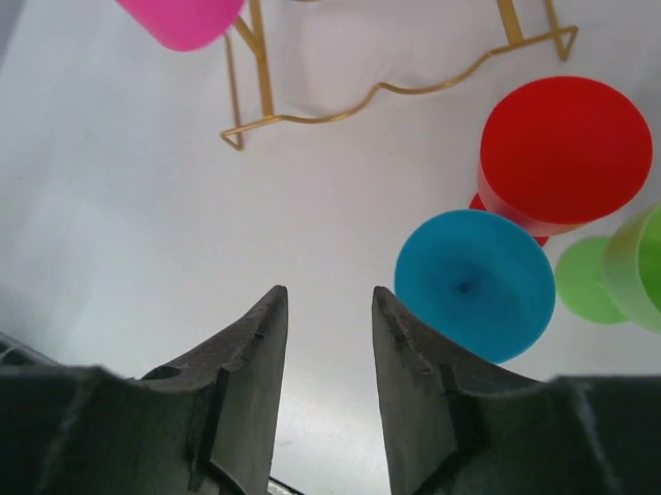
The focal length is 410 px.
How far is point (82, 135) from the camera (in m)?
0.52
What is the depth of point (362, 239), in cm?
40.7
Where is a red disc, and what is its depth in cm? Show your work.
Position in the image: (565, 154)
Opposite edges: (491, 187), (639, 113)
Size in pixels = √((639 − 491)² + (187 − 113)²) = 165 px
Real size ≈ 8.3 cm
Distance from the camera = focal length × real size ÷ size in pixels = 410 × 8.3 ÷ 165 = 20.6 cm
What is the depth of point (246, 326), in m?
0.10
